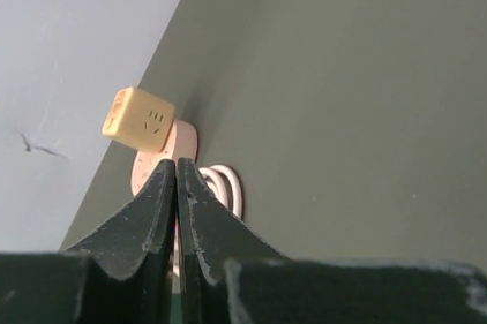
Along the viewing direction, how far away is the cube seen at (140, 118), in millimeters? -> About 483 millimeters from the camera.
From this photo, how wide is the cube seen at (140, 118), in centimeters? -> I'd estimate 6.9 centimeters.
